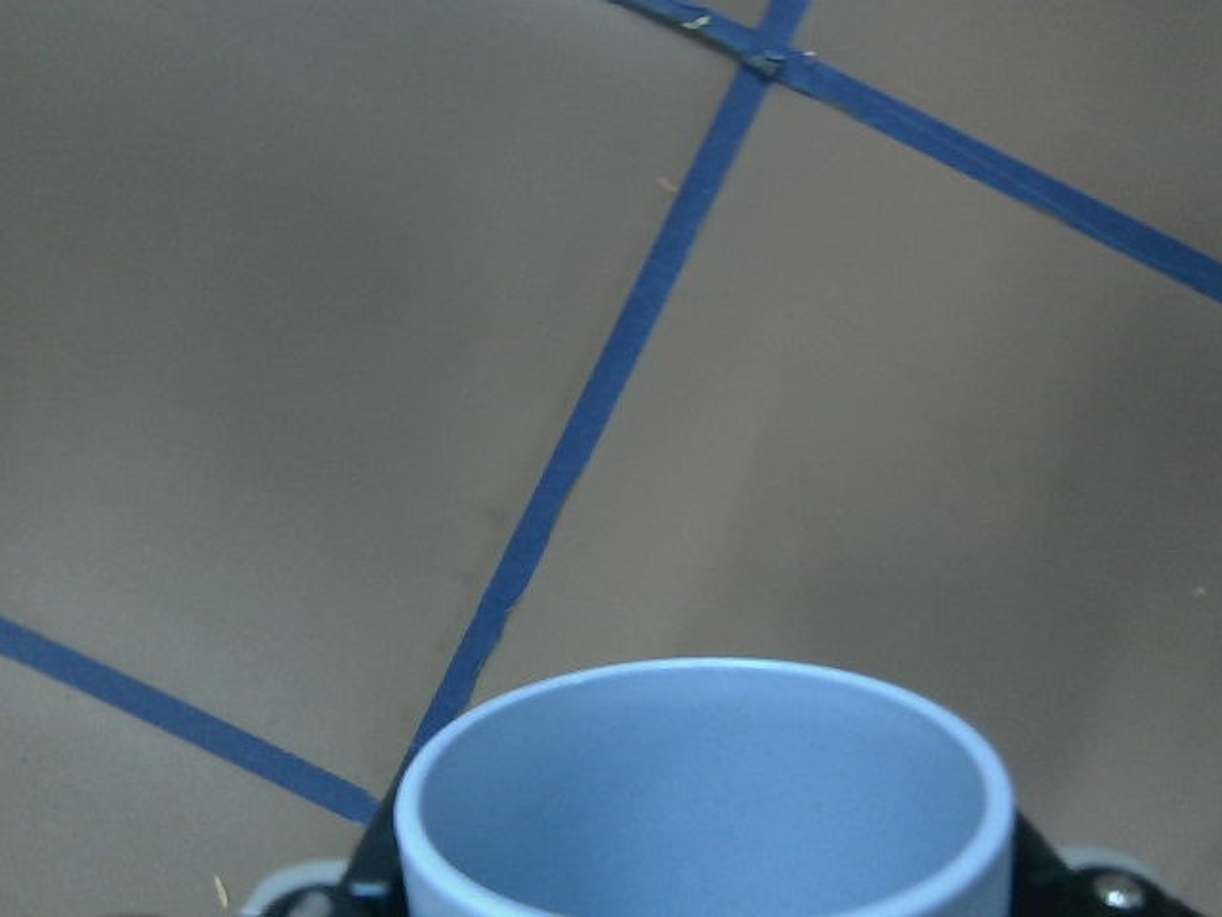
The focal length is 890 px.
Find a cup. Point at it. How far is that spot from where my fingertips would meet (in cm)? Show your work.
Where the fingertips would meet: at (680, 780), depth ≈ 16.0 cm
Cup: at (669, 788), depth ≈ 14.5 cm
Forward = object depth - fingertip depth = 14.5 - 16.0 = -1.5 cm
Right of the fingertips ≈ -0.3 cm
Down from the fingertips ≈ -0.5 cm
Straight-line distance = sqrt(forward^2 + right^2 + down^2) = sqrt((-1.5)^2 + (-0.3)^2 + (-0.5)^2) = 1.6 cm
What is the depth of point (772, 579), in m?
0.250
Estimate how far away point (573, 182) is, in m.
0.244
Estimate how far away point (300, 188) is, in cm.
24.4
